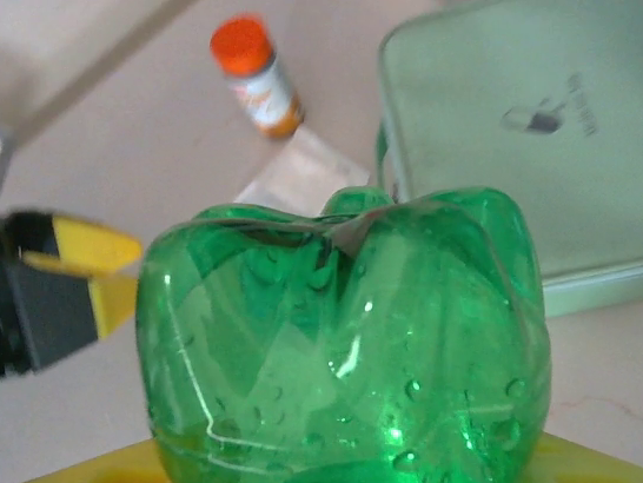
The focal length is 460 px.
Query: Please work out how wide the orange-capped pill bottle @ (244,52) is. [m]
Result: 0.046
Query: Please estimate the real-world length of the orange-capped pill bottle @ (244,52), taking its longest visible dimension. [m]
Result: 0.115
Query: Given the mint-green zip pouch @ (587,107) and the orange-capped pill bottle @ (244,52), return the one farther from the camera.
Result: orange-capped pill bottle
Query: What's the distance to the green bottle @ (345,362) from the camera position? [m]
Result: 0.060
